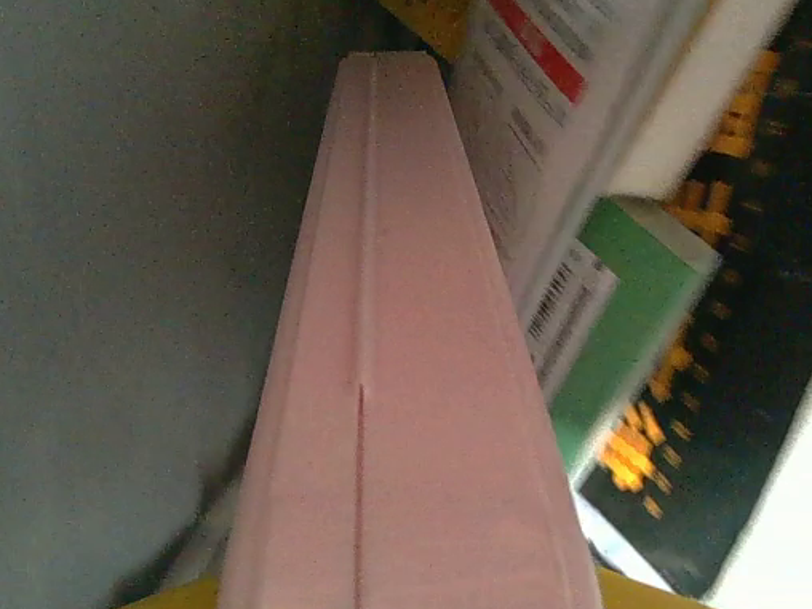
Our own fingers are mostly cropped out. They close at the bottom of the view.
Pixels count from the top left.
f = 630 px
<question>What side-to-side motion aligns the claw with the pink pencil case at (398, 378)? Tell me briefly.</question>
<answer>0.1 cm left.</answer>
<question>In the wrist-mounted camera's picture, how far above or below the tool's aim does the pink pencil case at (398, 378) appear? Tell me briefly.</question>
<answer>3.8 cm up in the tool frame.</answer>
